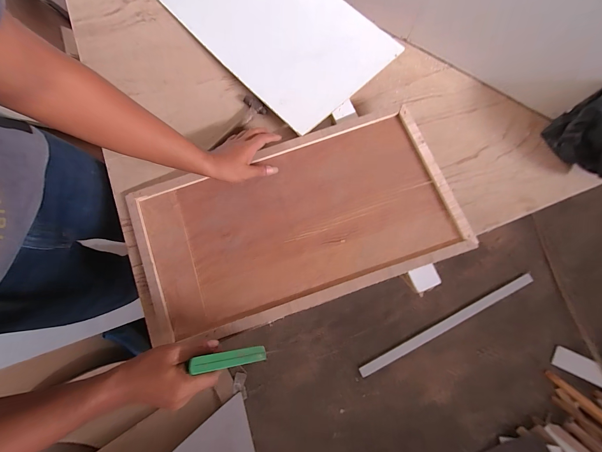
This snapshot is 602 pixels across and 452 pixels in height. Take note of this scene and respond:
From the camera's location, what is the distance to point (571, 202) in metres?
1.25

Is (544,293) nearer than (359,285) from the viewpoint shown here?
No

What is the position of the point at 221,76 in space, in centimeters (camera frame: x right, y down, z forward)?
(-19.4, -36.2, 64.3)

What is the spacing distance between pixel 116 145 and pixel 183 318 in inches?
12.70

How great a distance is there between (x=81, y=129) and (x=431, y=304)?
1345 mm

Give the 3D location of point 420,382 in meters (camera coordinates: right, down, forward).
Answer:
(0.521, 0.681, 1.151)

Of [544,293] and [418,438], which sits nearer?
[418,438]

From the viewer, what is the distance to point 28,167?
0.45 metres

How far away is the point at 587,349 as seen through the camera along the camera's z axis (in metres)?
1.15

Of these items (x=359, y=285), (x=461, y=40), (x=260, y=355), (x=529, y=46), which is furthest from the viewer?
(x=461, y=40)

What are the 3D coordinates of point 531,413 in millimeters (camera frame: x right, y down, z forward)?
(973, 791, 1115)

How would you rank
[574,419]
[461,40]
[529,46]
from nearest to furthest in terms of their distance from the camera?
[529,46], [461,40], [574,419]

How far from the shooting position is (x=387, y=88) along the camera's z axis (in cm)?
66.3

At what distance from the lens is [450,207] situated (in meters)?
0.53

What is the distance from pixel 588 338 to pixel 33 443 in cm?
182.2

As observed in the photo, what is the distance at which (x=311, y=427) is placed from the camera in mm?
1115

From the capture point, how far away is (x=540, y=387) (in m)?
1.16

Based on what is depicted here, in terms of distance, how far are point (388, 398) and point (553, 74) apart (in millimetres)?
1230

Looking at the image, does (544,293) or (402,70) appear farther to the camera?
(544,293)

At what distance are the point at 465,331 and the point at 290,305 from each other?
1100 millimetres

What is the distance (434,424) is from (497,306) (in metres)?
0.60

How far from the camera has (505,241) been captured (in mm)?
1306

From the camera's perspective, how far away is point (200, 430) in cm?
93.1
